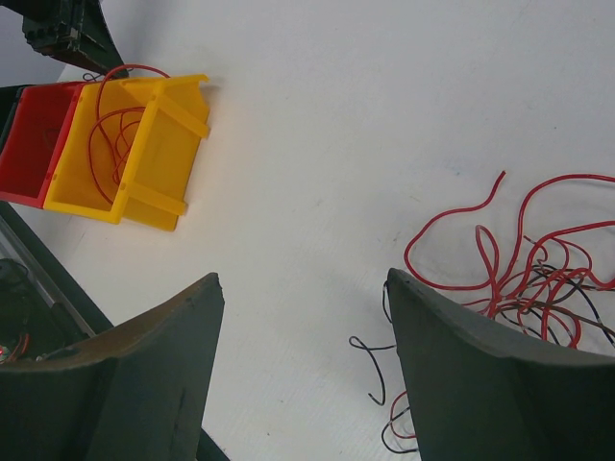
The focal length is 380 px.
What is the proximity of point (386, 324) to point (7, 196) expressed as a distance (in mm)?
431

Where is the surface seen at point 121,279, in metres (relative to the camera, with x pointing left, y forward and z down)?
(0.209, 0.417, 0.049)

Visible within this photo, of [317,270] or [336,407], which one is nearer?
[336,407]

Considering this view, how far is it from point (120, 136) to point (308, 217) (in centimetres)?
25.1

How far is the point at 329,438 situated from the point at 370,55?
33.0cm

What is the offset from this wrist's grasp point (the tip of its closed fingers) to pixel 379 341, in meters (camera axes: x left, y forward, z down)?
(-0.055, 0.134, 0.062)

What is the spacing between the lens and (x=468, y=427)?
77mm

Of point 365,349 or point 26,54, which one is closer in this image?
point 365,349

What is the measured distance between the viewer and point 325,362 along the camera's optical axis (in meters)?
0.297

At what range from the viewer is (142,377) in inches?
3.06

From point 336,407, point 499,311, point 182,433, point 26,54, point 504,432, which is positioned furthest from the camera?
point 26,54

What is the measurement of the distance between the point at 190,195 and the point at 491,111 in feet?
0.969

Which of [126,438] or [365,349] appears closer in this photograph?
[126,438]

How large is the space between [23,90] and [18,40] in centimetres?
21.9

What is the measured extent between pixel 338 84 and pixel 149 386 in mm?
329

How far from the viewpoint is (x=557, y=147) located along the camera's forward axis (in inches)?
10.31

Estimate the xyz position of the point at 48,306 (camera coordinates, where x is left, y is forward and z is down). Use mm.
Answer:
(319, 455, 87)

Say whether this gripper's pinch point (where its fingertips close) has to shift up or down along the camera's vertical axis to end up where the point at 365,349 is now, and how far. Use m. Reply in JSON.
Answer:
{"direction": "down", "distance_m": 0.069}

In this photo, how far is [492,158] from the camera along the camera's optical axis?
0.279 metres

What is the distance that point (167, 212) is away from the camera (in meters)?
0.381

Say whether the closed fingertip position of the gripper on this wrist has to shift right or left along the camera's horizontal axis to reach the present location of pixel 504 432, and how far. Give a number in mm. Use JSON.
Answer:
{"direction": "right", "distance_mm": 35}

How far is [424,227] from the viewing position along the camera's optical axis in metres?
0.288

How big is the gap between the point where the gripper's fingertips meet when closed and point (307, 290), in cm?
17.1

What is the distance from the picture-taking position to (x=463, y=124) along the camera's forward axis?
293 mm

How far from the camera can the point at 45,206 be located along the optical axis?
0.370 metres

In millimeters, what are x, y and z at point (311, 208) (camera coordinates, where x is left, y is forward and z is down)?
(-3, 334, -24)

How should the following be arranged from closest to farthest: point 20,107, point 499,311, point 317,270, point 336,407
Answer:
point 499,311 → point 336,407 → point 317,270 → point 20,107
